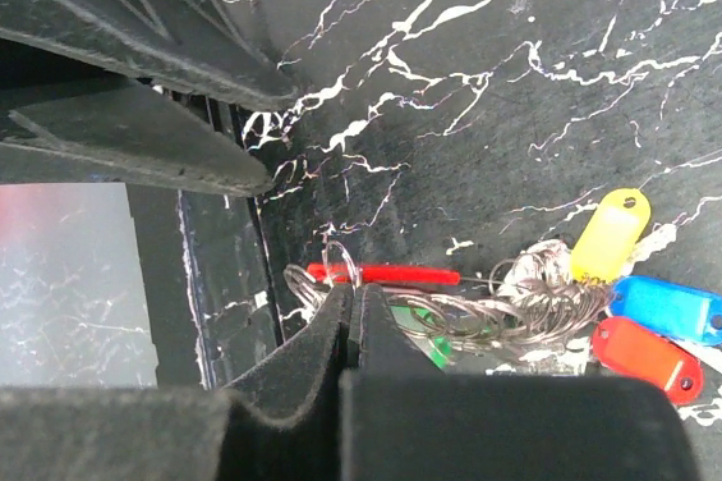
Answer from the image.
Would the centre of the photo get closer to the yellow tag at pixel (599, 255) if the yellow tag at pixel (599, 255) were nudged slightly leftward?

Yes

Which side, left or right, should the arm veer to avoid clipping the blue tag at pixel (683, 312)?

Left

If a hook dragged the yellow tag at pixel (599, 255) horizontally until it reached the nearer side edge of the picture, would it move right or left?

Right

